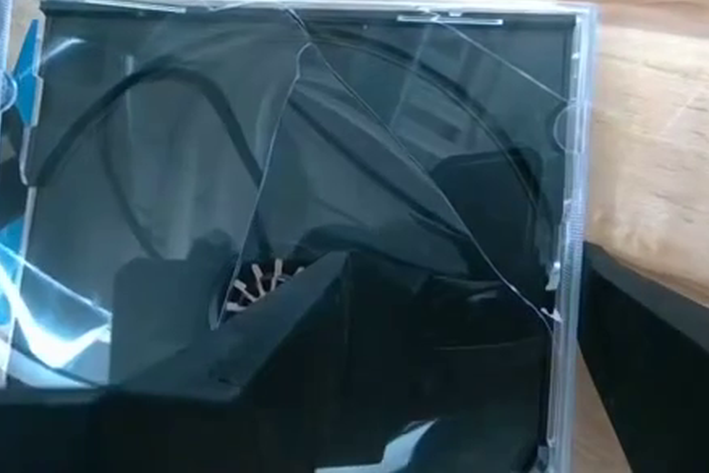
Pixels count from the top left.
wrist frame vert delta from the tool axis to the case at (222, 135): 24 mm up
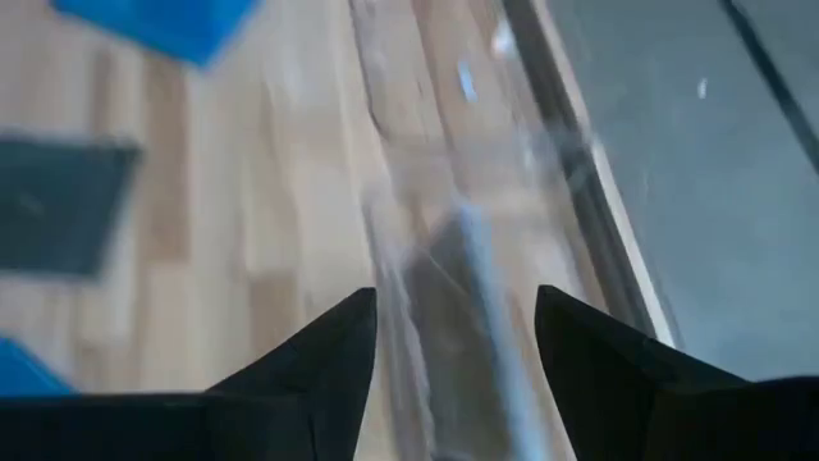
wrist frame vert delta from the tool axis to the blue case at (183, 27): 102 mm up
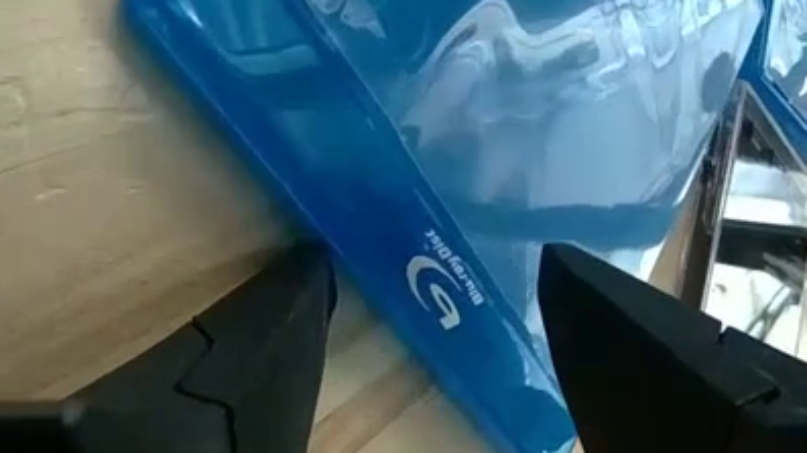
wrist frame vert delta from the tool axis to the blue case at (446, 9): 40 mm up
